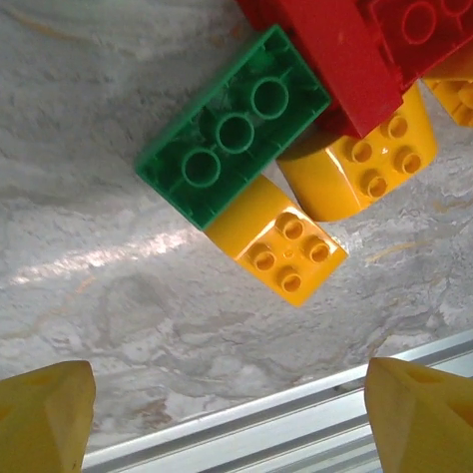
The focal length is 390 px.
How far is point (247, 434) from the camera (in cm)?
21.4
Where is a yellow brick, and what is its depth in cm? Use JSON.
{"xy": [282, 247], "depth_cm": 15.2}
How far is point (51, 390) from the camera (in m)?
0.074
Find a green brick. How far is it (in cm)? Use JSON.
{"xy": [237, 139], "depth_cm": 13.3}
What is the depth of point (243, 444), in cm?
21.6
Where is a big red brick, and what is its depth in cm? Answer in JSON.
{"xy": [338, 55], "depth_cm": 11.9}
